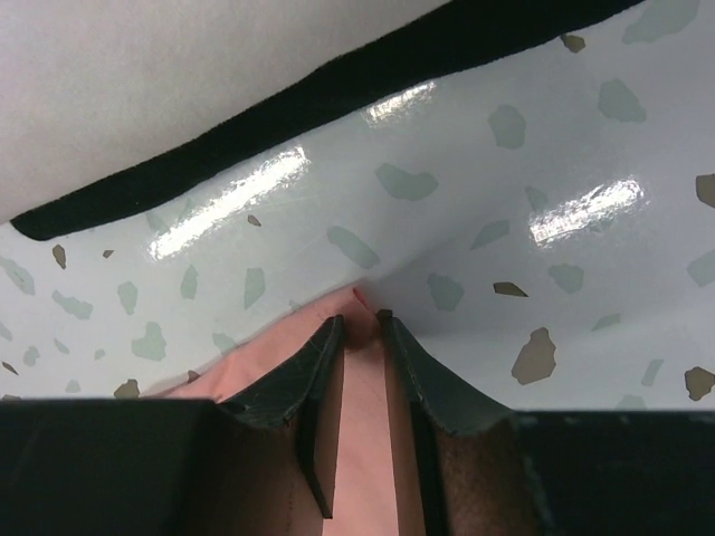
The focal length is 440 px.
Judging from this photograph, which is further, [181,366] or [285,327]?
[181,366]

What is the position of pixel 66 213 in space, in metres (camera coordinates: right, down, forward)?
(-0.099, -0.020, 0.144)

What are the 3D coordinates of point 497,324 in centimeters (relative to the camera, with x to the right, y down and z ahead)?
(4.3, 1.6, 14.3)

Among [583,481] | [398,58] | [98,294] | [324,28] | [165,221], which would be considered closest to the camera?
[583,481]

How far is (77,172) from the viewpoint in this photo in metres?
0.09

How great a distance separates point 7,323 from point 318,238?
0.519ft

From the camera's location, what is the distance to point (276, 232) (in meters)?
0.15

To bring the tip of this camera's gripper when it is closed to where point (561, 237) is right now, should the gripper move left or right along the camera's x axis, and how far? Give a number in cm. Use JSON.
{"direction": "right", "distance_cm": 5.8}

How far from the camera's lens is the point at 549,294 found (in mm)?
135

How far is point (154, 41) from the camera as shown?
63 mm

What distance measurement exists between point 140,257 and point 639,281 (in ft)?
0.56

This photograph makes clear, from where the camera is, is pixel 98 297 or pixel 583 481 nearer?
pixel 583 481

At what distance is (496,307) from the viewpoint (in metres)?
0.14

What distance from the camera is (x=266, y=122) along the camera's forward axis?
0.390ft

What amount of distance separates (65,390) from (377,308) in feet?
0.53

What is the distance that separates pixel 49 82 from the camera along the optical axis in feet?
0.23

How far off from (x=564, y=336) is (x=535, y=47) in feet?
0.28

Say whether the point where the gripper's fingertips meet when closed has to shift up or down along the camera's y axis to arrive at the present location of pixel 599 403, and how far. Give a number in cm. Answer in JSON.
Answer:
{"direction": "down", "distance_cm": 2.6}

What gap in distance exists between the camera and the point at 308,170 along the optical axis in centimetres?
13.6

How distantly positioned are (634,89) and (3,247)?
228mm

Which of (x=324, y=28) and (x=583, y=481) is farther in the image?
(x=324, y=28)

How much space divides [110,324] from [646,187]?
0.20 meters

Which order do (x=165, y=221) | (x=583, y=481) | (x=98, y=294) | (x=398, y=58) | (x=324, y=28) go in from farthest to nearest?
1. (x=98, y=294)
2. (x=165, y=221)
3. (x=398, y=58)
4. (x=324, y=28)
5. (x=583, y=481)

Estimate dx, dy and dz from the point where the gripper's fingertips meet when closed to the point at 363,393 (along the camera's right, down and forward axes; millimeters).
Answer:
(0, 27, 18)

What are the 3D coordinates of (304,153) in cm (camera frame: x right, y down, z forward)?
(-1.9, -3.7, 13.4)

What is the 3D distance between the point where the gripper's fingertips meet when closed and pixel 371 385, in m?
0.03

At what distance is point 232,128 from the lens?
119mm
